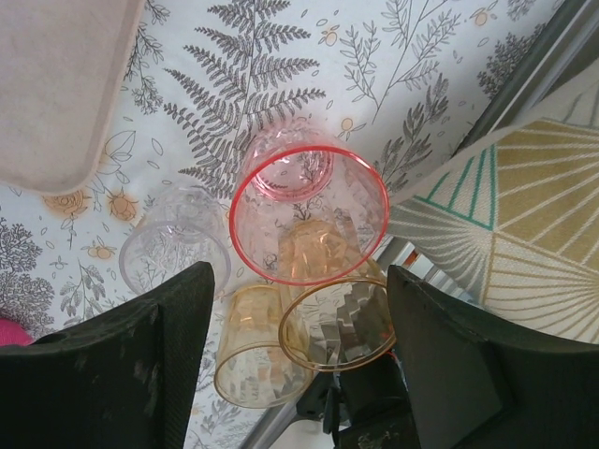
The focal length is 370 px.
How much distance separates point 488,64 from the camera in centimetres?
25.1

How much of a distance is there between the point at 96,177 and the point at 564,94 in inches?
11.75

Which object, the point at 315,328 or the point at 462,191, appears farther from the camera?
the point at 315,328

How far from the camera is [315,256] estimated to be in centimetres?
24.0

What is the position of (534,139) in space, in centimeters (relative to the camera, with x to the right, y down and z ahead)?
(12.9, -4.6, 19.6)

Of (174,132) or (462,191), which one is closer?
(462,191)

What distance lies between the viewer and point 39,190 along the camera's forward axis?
24.8 cm

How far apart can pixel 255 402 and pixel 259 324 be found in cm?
6.6

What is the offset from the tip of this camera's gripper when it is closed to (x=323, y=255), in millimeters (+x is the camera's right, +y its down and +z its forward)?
(17, 1, 89)

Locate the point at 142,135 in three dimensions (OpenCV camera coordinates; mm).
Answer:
(-102, -60, 243)

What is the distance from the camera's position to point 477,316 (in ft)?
0.29

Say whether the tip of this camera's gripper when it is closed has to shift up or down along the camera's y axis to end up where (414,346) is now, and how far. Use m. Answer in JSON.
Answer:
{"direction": "down", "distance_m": 0.018}

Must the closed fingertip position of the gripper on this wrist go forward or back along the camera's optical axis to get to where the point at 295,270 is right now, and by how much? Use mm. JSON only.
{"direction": "forward", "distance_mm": 77}

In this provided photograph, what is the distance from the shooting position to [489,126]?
0.903 feet

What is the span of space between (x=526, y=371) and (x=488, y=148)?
18.0 cm

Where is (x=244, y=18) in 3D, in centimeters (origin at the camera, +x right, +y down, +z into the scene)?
(-3.0, -12.3, 21.6)

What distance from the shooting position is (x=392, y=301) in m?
0.14

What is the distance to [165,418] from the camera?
9.7 cm

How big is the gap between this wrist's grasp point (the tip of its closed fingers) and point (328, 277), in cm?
6.8

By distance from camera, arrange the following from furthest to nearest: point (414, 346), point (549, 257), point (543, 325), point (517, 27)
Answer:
point (517, 27)
point (543, 325)
point (549, 257)
point (414, 346)

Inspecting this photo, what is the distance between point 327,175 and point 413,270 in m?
0.14

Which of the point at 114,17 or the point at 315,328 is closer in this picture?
the point at 114,17

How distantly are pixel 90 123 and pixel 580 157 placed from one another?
0.28 m

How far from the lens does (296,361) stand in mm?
244

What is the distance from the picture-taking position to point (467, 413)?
0.08m

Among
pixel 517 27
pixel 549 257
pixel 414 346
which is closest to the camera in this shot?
pixel 414 346

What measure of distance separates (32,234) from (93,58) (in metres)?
0.14
